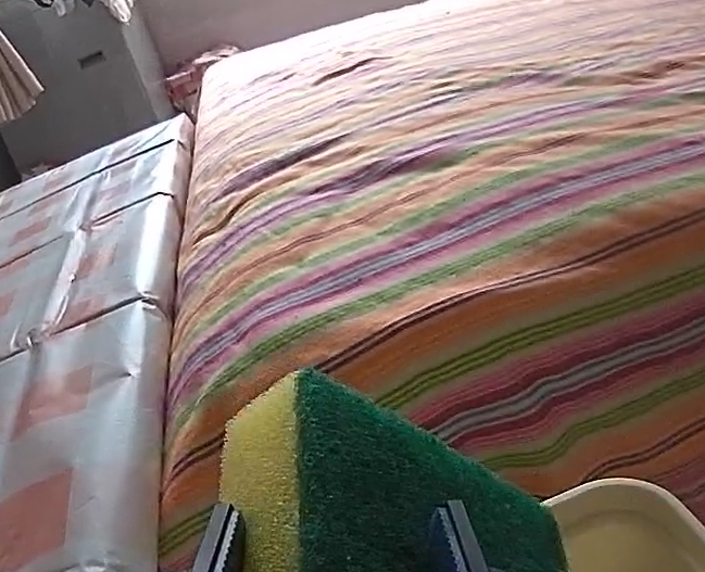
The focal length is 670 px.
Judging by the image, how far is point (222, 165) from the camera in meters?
0.71

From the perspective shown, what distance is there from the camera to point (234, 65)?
1392 millimetres

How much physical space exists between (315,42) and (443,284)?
105.5cm

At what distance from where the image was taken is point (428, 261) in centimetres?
38.1

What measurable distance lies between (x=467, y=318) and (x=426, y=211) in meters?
0.12

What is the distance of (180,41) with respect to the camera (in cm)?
255.0

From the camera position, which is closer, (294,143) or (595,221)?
(595,221)

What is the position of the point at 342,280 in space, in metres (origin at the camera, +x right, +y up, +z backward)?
(-0.006, 0.003, -0.390)

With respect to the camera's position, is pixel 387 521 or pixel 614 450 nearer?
pixel 387 521

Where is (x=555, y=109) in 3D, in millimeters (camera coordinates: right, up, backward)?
(172, 153, -539)

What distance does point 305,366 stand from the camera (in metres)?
0.34

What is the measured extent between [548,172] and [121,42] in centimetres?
194.6

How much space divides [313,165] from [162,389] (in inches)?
10.32

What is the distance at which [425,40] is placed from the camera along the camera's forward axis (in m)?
0.98

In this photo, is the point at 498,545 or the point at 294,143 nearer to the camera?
the point at 498,545

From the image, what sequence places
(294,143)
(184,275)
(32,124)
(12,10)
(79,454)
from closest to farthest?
(79,454)
(184,275)
(294,143)
(12,10)
(32,124)

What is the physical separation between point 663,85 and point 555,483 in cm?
39.8

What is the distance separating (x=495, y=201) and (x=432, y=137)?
14.7 centimetres

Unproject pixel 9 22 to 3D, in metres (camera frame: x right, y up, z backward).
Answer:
(-1.059, 0.862, -1.792)

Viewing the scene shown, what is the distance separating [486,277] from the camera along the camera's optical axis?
0.35 m

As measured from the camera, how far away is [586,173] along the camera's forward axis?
415 mm

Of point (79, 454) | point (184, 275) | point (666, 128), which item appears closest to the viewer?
point (79, 454)

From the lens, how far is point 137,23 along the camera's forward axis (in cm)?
218.7
